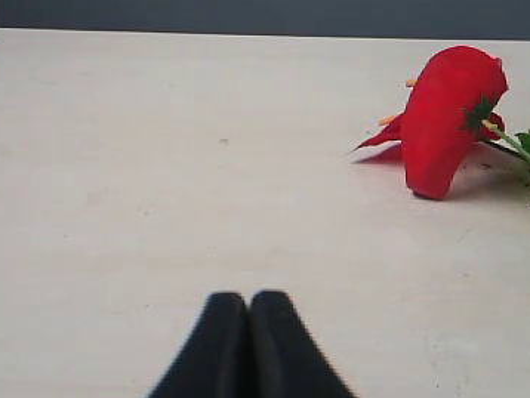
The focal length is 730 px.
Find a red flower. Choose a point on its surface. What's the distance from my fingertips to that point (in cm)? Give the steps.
Where the fingertips would meet: pixel (248, 347), depth: about 12.0 cm
Red flower: pixel (459, 86), depth: about 41.6 cm
Ahead = object depth - fingertip depth = 41.6 - 12.0 = 29.6 cm
Right of the fingertips: about 12.4 cm
Down from the fingertips: about -7.0 cm
Straight-line distance = sqrt(ahead^2 + right^2 + down^2) = sqrt(29.6^2 + 12.4^2 + (-7.0)^2) = 32.8 cm
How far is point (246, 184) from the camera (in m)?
0.464
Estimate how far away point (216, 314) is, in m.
0.107
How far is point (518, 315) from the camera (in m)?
0.369
